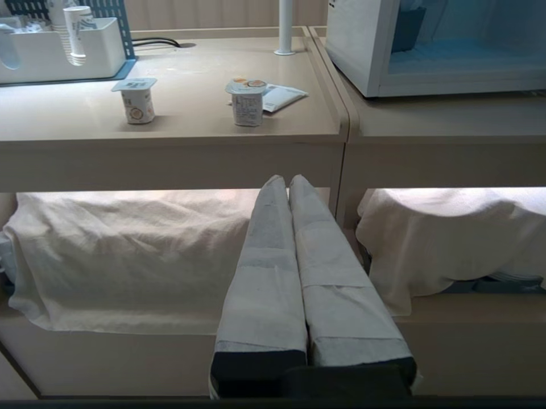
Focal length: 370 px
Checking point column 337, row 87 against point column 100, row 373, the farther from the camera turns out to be point column 100, row 373.
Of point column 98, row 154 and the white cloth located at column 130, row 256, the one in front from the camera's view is point column 98, row 154.
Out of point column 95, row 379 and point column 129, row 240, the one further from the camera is point column 95, row 379.
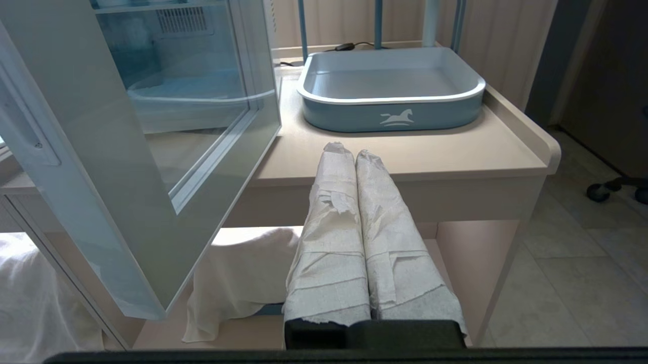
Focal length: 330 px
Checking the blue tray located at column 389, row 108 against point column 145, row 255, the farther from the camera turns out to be the blue tray located at column 389, row 108.
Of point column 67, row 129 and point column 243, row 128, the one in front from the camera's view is point column 67, row 129.
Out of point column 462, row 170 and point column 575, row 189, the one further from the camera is point column 575, row 189.
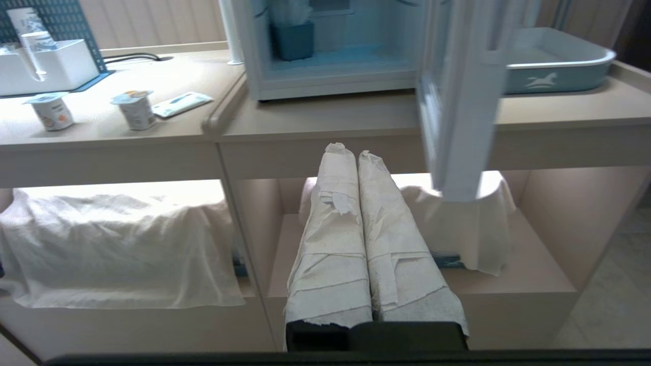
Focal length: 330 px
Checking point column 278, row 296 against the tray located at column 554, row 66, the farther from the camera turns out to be point column 278, row 296.
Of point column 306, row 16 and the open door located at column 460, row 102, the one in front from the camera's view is the open door located at column 460, row 102.
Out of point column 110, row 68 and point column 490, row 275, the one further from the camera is point column 110, row 68.
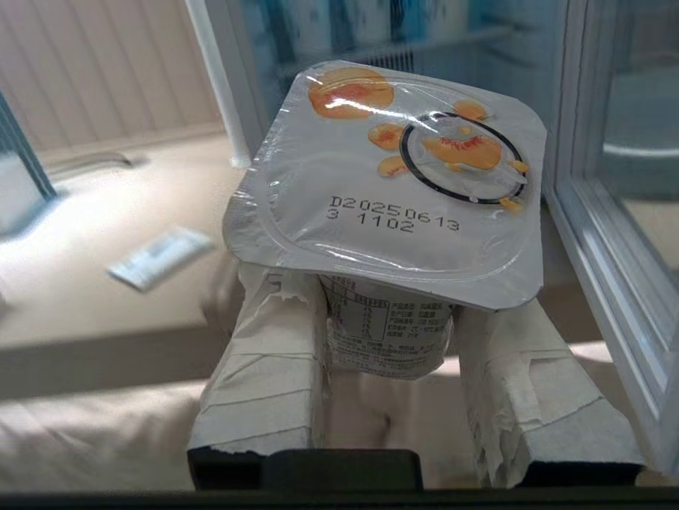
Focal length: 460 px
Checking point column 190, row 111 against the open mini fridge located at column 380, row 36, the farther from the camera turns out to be point column 190, row 111.
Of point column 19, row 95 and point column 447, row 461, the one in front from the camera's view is point column 447, row 461.
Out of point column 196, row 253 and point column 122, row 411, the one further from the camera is point column 122, row 411.
